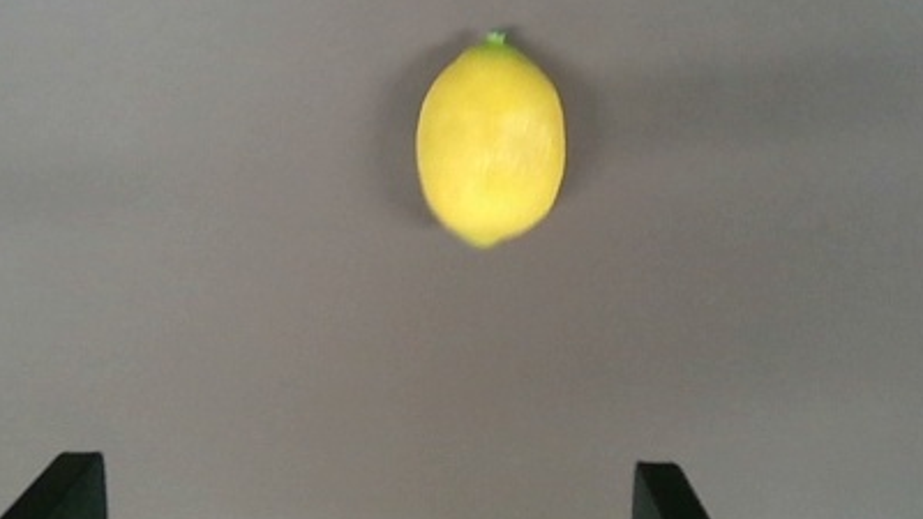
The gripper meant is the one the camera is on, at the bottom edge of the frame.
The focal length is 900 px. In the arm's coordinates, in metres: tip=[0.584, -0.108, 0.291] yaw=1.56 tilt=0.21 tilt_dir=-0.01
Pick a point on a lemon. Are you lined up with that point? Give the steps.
Lemon: pixel (490, 134)
Where the gripper would land: (402, 138)
Gap right in the picture ≈ 0.037 m
Gap up in the picture ≈ 0.012 m
Picture right, in the arm's axes = (cos(yaw), sin(yaw)) = (cos(1.56), sin(1.56)) = (0.011, 1.000)
Picture up, in the arm's axes = (-sin(yaw), cos(yaw)) = (-1.000, 0.011)
Move = gap right × picture right + gap up × picture up = 0.037 × (0.011, 1.000) + 0.012 × (-1.000, 0.011) = (-0.012, 0.037) m
Goal = tip + move = (0.584, -0.108) + (-0.012, 0.037) = (0.572, -0.071) m
Distance to move = √((-0.012)² + 0.037²) = 0.039 m
Lined up (within 0.02 m)? 0.039 ≥ 0.02, so no
